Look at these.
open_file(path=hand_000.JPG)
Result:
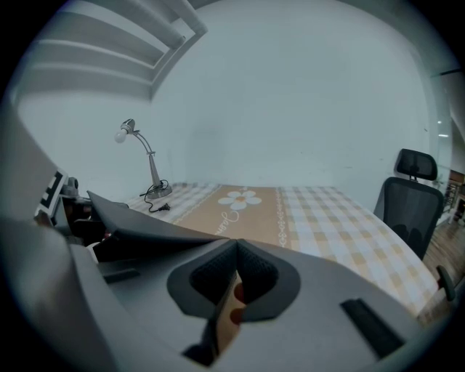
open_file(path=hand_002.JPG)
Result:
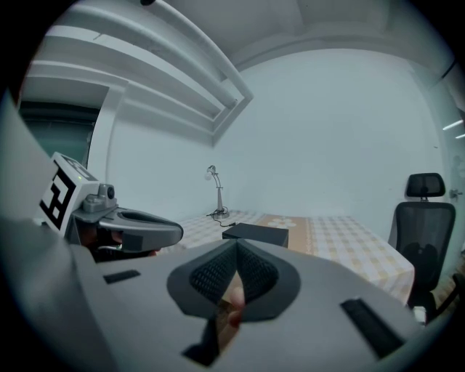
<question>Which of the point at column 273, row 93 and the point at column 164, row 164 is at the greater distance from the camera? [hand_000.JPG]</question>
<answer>The point at column 164, row 164</answer>
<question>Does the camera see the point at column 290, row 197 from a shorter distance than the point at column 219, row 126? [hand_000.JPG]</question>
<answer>Yes</answer>
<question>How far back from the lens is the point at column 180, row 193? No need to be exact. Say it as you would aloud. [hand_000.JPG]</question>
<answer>Fifty-seven centimetres</answer>
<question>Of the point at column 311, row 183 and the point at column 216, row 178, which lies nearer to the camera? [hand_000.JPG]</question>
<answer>The point at column 311, row 183</answer>
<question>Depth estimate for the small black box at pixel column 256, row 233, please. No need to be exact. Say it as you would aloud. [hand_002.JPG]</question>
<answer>Thirty-four centimetres</answer>
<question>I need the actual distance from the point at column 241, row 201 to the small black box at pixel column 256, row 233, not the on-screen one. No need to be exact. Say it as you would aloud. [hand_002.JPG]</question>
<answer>Sixty-six centimetres</answer>
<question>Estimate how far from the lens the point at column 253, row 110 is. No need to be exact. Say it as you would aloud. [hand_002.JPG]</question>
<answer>Ninety-two centimetres</answer>
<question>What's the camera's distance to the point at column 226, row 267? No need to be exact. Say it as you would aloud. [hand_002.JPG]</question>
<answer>Eight centimetres</answer>
